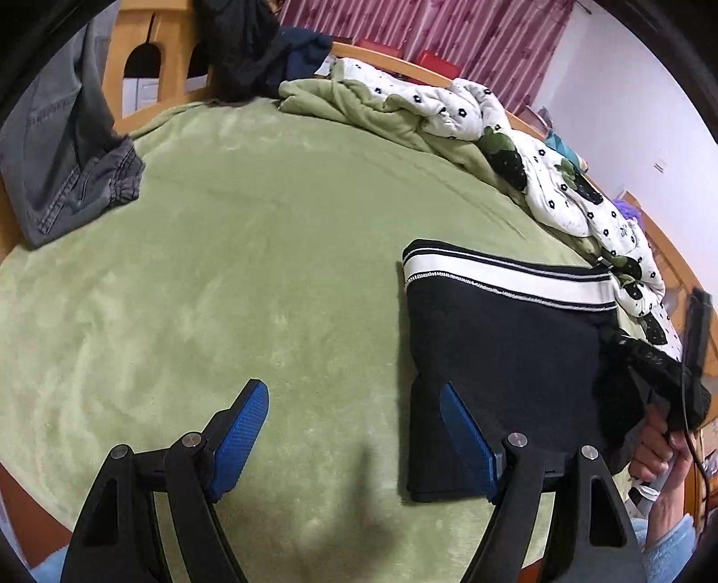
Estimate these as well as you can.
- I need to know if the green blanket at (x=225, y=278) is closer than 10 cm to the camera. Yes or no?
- no
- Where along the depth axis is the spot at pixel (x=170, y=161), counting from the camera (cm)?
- ~31.6 cm
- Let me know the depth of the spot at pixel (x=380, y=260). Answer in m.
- ~0.293 m
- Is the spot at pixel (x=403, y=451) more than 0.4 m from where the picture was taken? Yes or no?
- no
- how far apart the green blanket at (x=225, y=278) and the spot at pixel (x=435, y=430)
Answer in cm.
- ~20.2 cm
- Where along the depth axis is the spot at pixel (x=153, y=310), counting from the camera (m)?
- ~0.177 m
